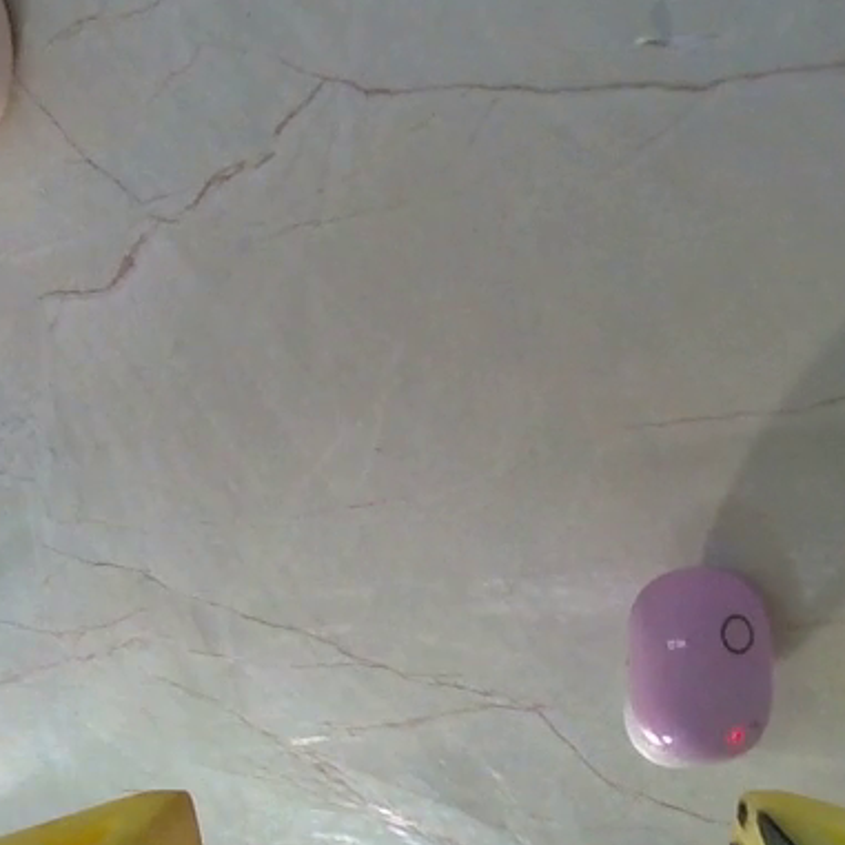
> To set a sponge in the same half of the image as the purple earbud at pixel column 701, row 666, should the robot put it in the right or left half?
Right.
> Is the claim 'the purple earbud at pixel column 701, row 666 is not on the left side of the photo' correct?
Yes.
